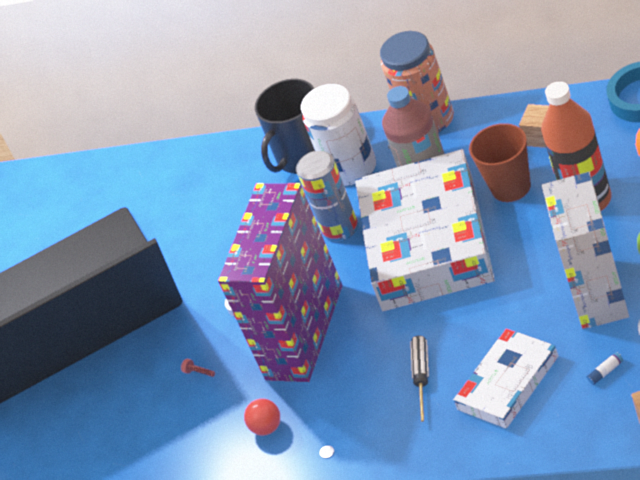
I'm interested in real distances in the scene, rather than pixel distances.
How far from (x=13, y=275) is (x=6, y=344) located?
313mm

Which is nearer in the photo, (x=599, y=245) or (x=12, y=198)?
(x=599, y=245)

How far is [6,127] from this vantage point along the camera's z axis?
11.191 feet

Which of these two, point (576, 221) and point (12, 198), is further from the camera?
point (12, 198)

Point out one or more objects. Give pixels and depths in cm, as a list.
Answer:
- screwdriver (419, 366): 266.9 cm
- ball (262, 416): 265.8 cm

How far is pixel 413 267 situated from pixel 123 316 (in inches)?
16.07

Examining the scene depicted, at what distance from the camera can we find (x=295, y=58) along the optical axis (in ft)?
10.594

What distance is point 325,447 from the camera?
264.5 centimetres

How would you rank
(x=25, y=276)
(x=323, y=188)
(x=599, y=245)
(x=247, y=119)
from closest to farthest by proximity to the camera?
1. (x=599, y=245)
2. (x=323, y=188)
3. (x=25, y=276)
4. (x=247, y=119)

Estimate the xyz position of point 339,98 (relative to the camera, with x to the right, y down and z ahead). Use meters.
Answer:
(0.027, -0.197, 2.890)

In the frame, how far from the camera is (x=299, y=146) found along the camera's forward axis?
9.760 ft

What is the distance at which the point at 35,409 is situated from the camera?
284.1 cm

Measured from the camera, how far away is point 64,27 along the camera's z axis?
323.3 cm

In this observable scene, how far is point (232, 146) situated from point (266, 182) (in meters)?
0.108

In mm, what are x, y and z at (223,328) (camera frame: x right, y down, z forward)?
(-132, 121, 2844)

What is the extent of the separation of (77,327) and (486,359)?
558 millimetres

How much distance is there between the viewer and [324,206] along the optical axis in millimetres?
2841

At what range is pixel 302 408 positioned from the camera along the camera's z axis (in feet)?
8.871
